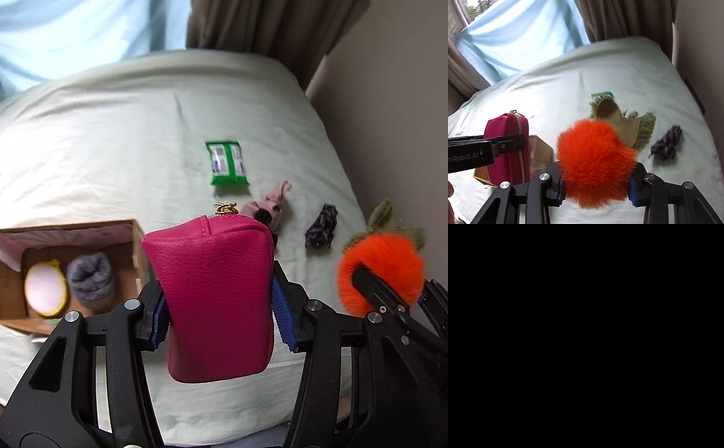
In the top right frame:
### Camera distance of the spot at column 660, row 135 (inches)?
The range from the camera to the spot at column 660, row 135 is 12.9 in.

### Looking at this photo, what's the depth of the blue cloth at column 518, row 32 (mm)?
In camera coordinates, the blue cloth at column 518, row 32 has a depth of 812 mm.

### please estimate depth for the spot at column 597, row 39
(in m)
The spot at column 597, row 39 has a depth from the camera of 0.705 m.

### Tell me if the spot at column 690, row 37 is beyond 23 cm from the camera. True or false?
true

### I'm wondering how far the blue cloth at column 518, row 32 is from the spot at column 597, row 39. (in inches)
distance from the spot at column 597, row 39 to the blue cloth at column 518, row 32 is roughly 24.4 in

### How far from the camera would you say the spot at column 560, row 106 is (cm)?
The camera is separated from the spot at column 560, row 106 by 53.0 cm.

